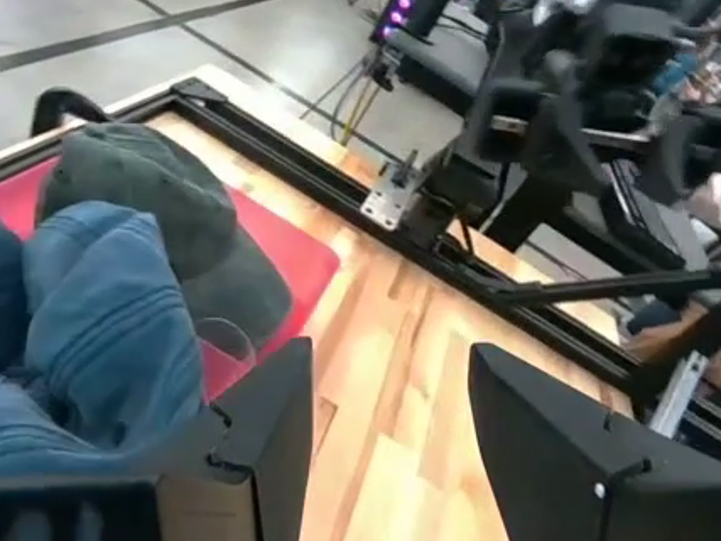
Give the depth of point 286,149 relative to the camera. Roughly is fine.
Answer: About 754 millimeters.
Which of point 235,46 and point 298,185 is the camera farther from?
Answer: Point 235,46.
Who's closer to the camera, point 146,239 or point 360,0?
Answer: Point 146,239.
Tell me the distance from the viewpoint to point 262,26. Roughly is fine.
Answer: About 3376 millimeters.
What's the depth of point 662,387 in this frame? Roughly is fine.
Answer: About 718 millimeters.
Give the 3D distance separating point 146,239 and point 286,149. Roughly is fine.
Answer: About 533 millimeters.
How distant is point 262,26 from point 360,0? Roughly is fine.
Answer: About 1427 millimeters.
